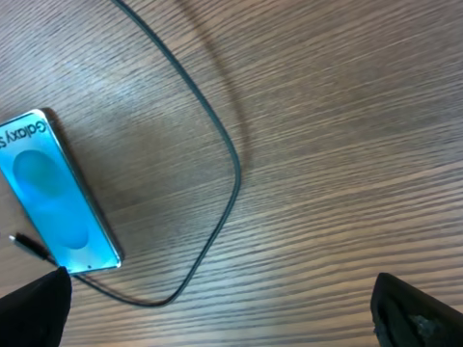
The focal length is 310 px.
Q: The phone at x=37, y=167 — depth?
A: Estimated at 10.0 inches.
